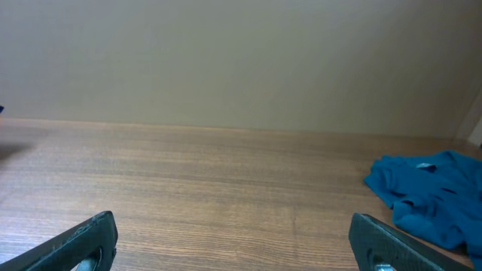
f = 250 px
**Question:** What's the depth of the blue cloth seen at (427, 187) in this frame? Use a full sentence.
**Answer:** The blue cloth lies at roughly 38.4 cm from the camera.

**Question:** Is the blue cloth left or right of the robot hand? Use a full sentence.
**Answer:** From the hand's current position, the blue cloth is to the right.

